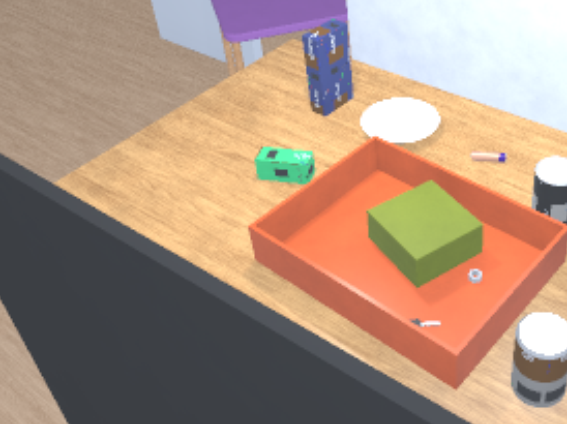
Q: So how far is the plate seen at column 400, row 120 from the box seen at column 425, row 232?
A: ~39.9cm
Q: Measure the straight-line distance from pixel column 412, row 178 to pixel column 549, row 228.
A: ~27.8cm
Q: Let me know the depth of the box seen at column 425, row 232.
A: ~111.1cm
